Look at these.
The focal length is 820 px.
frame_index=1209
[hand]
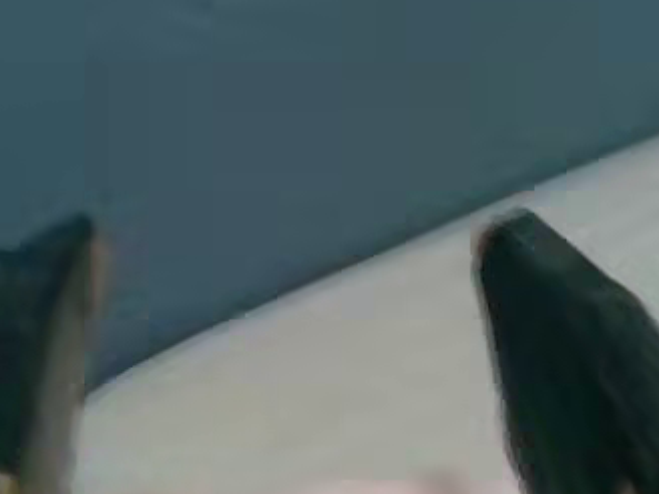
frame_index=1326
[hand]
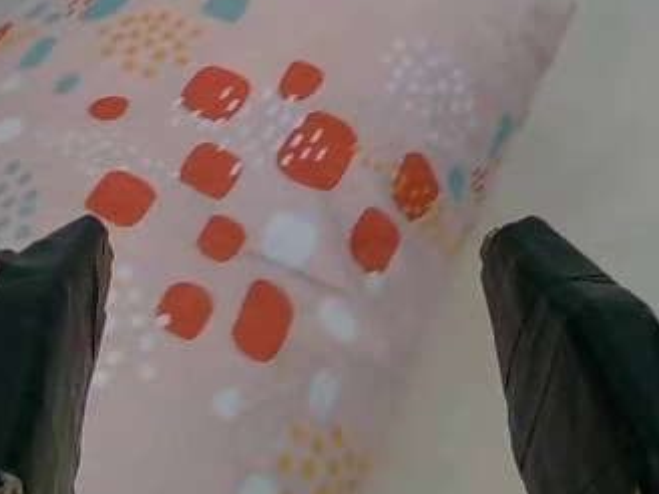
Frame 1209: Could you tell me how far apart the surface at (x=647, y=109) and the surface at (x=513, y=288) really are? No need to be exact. 30 in.
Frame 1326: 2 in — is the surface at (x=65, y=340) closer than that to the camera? No.
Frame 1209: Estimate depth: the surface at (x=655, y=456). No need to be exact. 3 in.
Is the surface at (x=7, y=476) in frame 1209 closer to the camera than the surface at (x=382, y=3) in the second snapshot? Yes.
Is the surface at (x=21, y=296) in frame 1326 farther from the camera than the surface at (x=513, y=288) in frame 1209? No.
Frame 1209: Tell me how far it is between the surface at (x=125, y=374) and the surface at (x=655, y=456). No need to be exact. 24 in.
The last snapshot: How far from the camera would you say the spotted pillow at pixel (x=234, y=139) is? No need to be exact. 15 in.
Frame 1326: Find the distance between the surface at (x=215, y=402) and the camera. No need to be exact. 12 in.
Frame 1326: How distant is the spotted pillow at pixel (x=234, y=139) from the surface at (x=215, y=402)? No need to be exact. 5 in.
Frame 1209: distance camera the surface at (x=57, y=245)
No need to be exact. 4 in.
